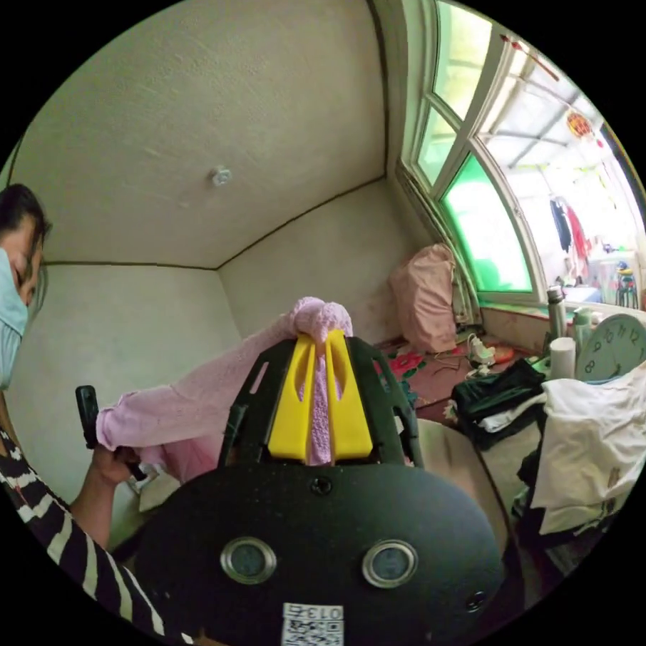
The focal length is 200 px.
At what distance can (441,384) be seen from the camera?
1.15m

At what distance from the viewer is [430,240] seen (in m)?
1.89

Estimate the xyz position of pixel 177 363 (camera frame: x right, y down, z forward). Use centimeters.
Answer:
(-196.3, 53.6, 224.5)

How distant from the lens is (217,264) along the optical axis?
314.5cm

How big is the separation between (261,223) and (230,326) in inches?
71.89

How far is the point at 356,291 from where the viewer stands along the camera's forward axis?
2656 millimetres

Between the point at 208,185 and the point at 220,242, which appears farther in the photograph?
the point at 220,242

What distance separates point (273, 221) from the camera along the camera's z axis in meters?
2.65

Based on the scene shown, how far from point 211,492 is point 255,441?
0.02 meters

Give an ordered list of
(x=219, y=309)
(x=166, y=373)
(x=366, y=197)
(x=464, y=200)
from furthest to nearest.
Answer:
1. (x=219, y=309)
2. (x=366, y=197)
3. (x=166, y=373)
4. (x=464, y=200)

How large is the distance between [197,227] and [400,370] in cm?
268.5

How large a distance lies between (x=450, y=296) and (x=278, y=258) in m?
2.41

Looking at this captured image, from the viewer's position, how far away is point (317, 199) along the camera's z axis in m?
2.49

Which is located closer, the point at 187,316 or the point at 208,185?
the point at 208,185

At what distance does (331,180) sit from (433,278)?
171.2 centimetres

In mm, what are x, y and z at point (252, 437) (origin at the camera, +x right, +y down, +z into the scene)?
(-24, 39, 59)

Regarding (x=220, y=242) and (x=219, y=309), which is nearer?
(x=220, y=242)

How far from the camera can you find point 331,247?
2.70 meters

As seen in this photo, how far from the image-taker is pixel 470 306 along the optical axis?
1.54 metres

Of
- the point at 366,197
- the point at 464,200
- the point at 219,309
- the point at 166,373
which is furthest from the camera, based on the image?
the point at 219,309

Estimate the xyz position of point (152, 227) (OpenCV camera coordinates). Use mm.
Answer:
(-1762, -1028, 1496)

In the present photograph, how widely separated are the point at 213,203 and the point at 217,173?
48.3 cm

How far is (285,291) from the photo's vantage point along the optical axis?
2987mm
